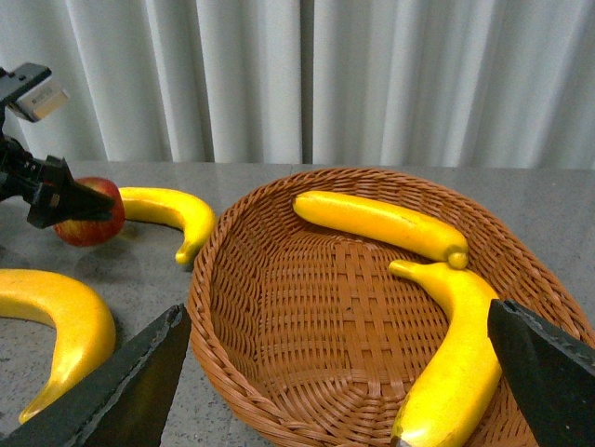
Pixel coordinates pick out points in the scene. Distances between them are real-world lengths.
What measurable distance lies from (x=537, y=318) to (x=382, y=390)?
179mm

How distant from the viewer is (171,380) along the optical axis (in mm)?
89

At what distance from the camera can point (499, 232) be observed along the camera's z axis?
0.313 meters

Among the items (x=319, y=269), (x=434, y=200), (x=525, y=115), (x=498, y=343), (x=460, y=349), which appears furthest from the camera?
(x=525, y=115)

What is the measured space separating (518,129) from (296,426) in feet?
2.072

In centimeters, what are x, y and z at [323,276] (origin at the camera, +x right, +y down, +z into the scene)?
(2.4, 4.5, 34.9)

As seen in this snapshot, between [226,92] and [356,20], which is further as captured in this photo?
[226,92]

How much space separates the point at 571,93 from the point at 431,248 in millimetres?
459

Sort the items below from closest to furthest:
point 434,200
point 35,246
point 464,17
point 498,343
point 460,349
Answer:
1. point 498,343
2. point 460,349
3. point 434,200
4. point 35,246
5. point 464,17

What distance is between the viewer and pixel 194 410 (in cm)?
24.1

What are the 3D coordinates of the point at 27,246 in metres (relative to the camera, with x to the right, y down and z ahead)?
(-0.307, 0.021, 0.416)

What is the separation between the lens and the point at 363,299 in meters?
0.320

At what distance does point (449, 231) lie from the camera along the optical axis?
0.326 m

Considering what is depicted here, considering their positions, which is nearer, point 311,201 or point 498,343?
point 498,343

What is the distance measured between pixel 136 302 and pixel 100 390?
28.9cm

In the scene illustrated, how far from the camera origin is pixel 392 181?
1.341 ft

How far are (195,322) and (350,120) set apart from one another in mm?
499

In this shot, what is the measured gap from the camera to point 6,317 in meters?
0.316

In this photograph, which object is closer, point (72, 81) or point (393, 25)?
point (393, 25)

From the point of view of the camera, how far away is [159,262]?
0.387 meters

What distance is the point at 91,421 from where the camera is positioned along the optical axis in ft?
0.205

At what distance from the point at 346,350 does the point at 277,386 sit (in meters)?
0.058

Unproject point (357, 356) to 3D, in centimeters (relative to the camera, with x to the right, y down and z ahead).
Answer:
(4.3, 9.3, 26.8)
